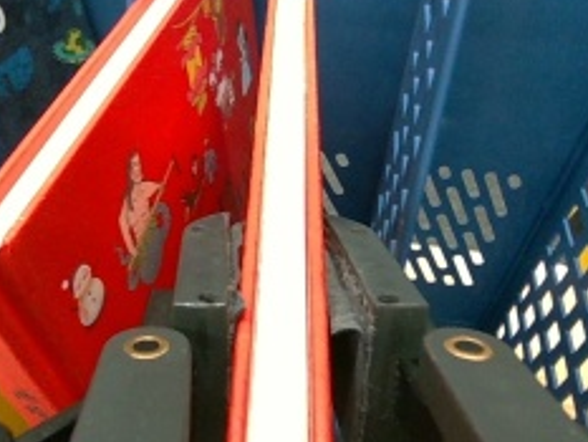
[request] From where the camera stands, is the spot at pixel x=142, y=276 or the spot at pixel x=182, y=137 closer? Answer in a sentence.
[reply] The spot at pixel x=142, y=276 is closer.
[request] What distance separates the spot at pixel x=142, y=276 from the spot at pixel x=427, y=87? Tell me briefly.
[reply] 10.1 cm
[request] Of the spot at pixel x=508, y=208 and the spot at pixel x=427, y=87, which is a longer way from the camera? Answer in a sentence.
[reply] The spot at pixel x=508, y=208 is deeper.
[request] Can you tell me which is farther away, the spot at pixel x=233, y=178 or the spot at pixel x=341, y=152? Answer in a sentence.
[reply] I'd go with the spot at pixel x=341, y=152.
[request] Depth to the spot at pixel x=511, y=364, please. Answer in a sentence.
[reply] The camera is 6.7 cm from the spot at pixel x=511, y=364.
